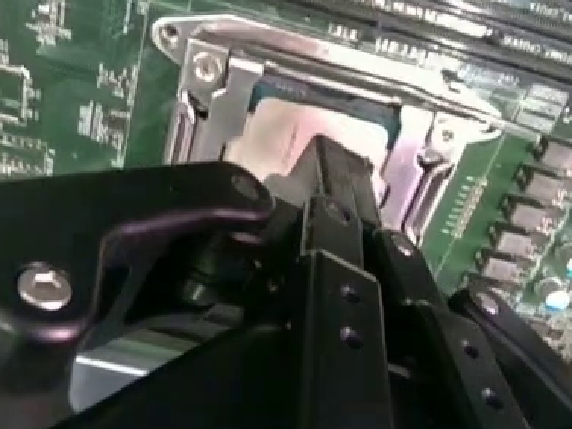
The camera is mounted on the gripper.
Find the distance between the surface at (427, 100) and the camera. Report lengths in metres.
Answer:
That's 0.171 m.
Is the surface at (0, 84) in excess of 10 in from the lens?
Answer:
nope
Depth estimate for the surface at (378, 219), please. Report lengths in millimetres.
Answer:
About 138 mm.
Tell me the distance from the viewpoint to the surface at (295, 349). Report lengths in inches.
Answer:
About 3.3 in from the camera.
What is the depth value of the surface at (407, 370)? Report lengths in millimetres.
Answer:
About 99 mm from the camera.
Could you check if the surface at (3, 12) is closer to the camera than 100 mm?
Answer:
nope
